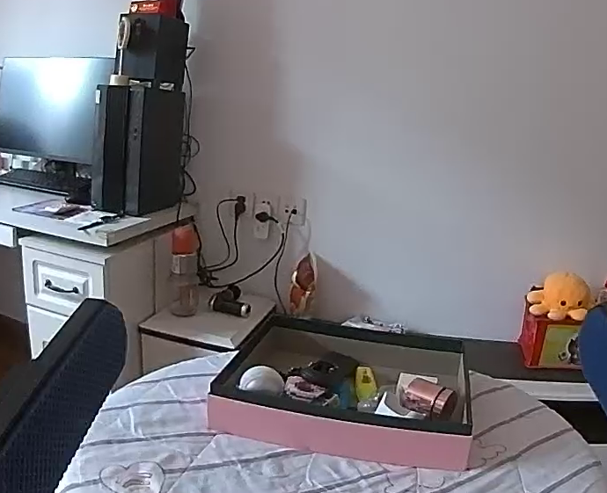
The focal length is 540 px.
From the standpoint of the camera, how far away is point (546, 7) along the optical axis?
4.650 ft

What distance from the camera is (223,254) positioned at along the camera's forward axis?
5.856 feet

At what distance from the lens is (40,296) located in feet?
4.488

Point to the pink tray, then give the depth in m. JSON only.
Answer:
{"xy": [334, 433], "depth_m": 0.541}

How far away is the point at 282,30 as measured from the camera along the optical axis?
1616 mm

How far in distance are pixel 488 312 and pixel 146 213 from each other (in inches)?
42.47

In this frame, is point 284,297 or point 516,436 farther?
point 284,297

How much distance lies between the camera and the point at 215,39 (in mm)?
1672

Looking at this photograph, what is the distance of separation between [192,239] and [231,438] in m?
1.023

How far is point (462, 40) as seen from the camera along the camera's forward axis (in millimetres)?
1499

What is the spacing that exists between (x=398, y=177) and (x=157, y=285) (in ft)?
2.595

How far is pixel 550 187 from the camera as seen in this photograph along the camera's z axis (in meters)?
1.520

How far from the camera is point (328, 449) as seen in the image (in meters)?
0.546

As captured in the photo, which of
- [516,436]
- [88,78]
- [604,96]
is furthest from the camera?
[88,78]

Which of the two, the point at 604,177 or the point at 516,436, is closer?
the point at 516,436

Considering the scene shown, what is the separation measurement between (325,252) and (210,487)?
1.270 m

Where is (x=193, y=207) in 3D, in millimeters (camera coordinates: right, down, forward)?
(-364, -122, 1781)

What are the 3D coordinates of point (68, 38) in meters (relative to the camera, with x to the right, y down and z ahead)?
(-0.909, -0.748, 1.810)
